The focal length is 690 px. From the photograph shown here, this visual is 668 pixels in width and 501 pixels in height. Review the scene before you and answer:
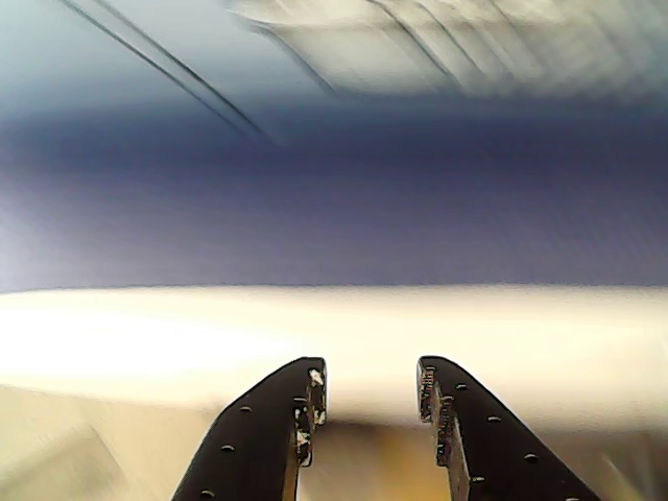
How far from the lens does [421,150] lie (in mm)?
272

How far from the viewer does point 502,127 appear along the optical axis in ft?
0.867

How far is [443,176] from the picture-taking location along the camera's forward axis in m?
0.277

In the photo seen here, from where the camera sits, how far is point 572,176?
0.271 m

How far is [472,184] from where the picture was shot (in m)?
0.277

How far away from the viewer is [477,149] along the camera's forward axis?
0.270 meters

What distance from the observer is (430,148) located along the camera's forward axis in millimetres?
271

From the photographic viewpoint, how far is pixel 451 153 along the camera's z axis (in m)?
0.272
